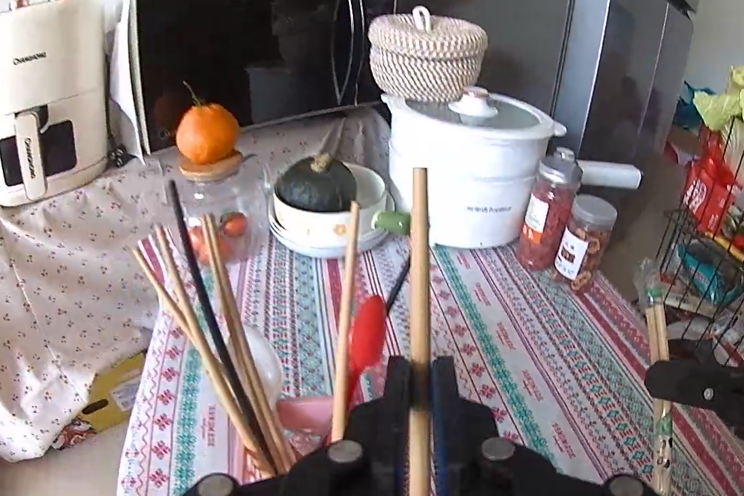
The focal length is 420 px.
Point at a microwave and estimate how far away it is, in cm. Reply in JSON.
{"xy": [273, 43], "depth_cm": 53.8}
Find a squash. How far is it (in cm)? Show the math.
Location: (322, 185)
Edge pixels: (276, 183), (356, 183)
Apparent size = 356 - 276 = 80 px
Actual size ~ 10.2 cm
Distance = focal length * actual size / apparent size = 420 * 10.2 / 80 = 53.5 cm
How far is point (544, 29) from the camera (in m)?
0.642
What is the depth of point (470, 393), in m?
0.386
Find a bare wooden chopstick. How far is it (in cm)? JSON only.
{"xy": [420, 197], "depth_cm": 17.7}
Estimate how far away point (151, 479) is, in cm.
26.0
